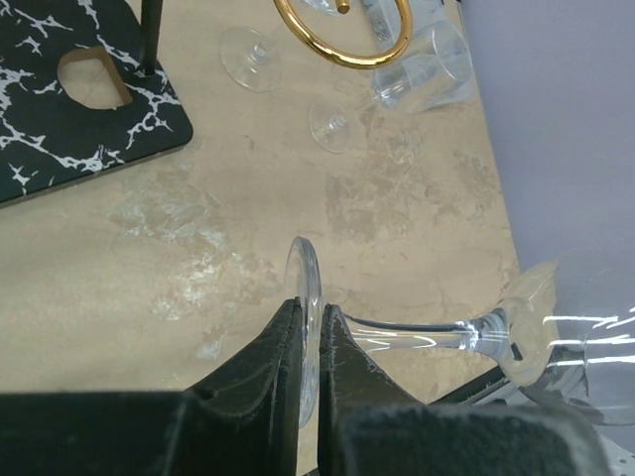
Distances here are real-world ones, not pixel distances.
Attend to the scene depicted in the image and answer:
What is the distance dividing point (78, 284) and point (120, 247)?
41mm

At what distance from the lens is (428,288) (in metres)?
0.566

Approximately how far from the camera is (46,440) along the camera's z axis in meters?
0.032

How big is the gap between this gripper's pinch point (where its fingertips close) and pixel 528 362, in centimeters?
9.1

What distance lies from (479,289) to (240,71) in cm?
45.1

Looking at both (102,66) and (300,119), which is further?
(300,119)

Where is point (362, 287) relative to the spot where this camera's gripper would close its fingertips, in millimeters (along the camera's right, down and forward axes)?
(54, 32, 349)

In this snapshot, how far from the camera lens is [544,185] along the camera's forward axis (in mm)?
726

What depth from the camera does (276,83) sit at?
47.9 cm

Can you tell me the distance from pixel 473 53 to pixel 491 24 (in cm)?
5.7

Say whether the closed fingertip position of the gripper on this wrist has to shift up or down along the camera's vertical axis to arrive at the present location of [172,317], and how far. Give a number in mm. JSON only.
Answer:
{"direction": "down", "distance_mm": 42}

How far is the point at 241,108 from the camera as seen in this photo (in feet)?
1.463

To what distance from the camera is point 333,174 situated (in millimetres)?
503

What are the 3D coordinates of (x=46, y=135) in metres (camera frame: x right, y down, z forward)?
(-0.199, -0.075, 0.320)

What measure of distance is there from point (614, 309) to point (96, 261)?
1.124 feet

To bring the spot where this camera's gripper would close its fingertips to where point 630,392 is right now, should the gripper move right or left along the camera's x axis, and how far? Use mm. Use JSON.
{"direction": "right", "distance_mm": 122}

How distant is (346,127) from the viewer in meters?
0.531

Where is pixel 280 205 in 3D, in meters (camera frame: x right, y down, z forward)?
(-0.038, -0.034, 0.452)

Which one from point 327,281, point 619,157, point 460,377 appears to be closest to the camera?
point 327,281

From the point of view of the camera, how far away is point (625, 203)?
0.631 meters

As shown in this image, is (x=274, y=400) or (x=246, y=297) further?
(x=246, y=297)

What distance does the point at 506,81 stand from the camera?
767mm

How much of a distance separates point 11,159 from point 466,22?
31.91 inches

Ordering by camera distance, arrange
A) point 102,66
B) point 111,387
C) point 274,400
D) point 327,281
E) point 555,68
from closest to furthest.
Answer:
point 274,400 < point 111,387 < point 102,66 < point 327,281 < point 555,68

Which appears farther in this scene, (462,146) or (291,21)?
(462,146)

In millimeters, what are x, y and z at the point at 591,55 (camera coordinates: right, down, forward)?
(436, -291, 653)

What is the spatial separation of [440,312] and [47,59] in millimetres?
501
